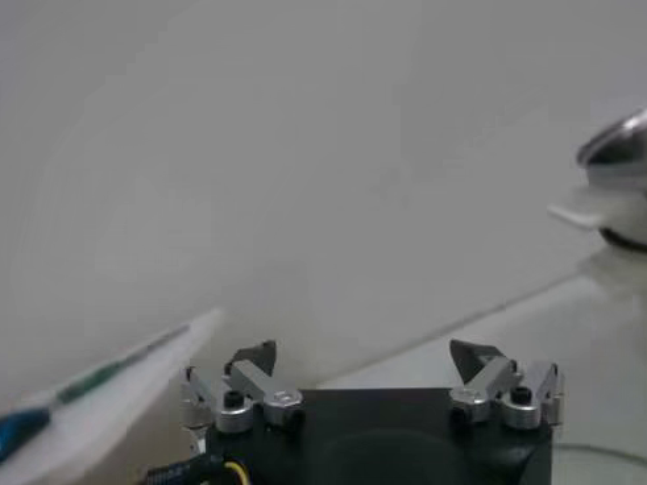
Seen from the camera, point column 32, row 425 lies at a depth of 41 centimeters.
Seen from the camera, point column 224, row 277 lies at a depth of 67 centimeters.
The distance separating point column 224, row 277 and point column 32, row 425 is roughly 31 centimeters.
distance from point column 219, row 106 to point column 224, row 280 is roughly 26 centimeters
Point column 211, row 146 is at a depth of 63 centimeters.
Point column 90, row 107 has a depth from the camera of 63 centimeters.
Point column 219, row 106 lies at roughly 62 centimeters from the camera.
